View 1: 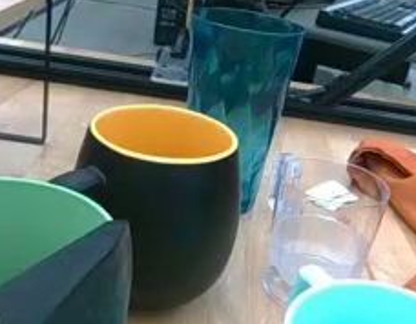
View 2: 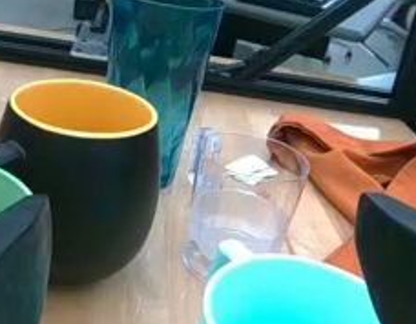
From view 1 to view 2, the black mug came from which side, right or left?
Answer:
right
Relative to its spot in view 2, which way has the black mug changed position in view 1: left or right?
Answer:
right
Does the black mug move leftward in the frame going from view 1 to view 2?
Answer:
yes
